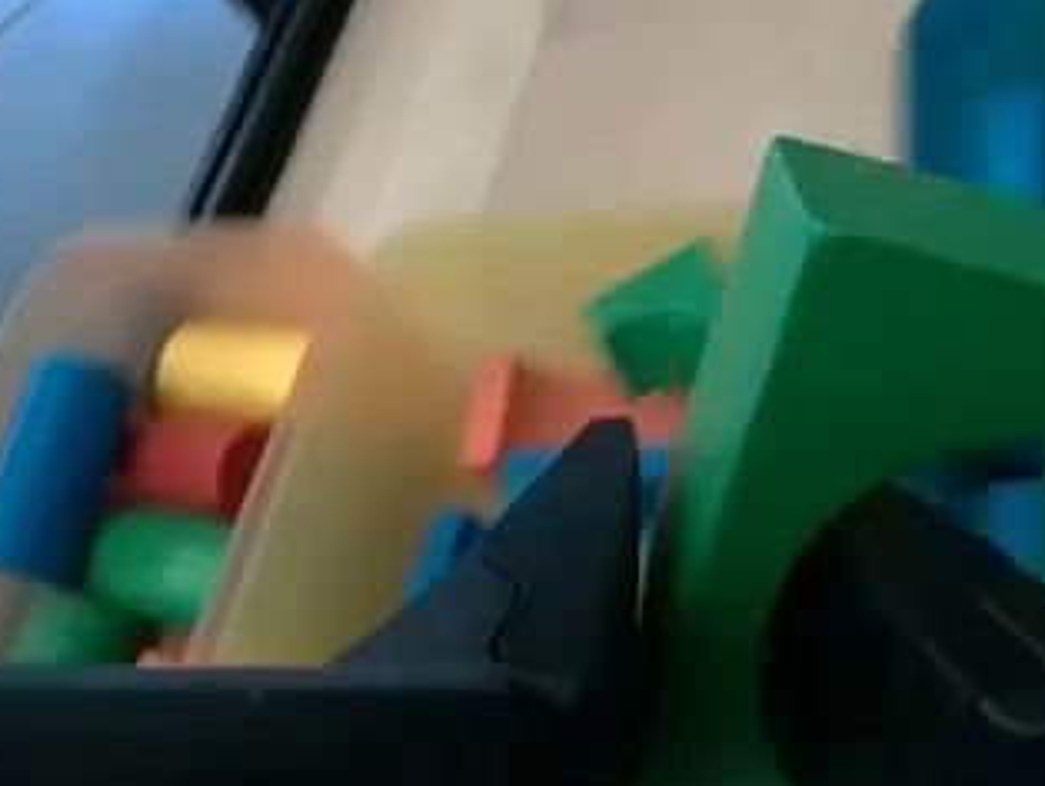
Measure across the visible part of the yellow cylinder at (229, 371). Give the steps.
Physical size ≈ 2.5 cm
Endpoints: (224, 411), (236, 325)
Size in pixels = √((236 - 224)² + (411 - 325)²) = 87 px
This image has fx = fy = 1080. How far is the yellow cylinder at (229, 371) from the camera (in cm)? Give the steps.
Depth = focal length · physical size / size in pixels = 1080 · 2.5 / 87 = 31.0 cm
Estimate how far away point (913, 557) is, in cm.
7.5
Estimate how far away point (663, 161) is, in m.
0.317
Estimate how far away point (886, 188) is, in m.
0.089
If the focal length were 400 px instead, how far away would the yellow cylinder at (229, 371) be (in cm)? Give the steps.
Depth = focal length · physical size / size in pixels = 400 · 2.5 / 87 = 11.5 cm
